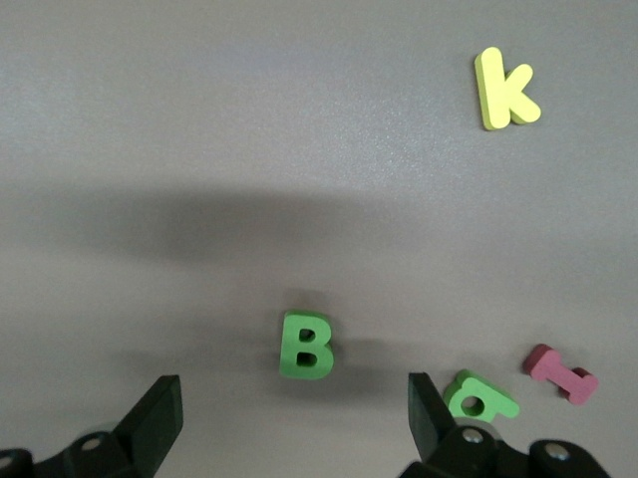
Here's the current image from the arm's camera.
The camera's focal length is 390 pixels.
<question>How far is the green letter @ 306,353 from me, looking through this camera?</question>
<answer>Approximately 18.5 cm.</answer>
<question>How wide must the gripper open to fit around the green letter @ 306,353?</question>
<answer>About 2.1 cm.</answer>
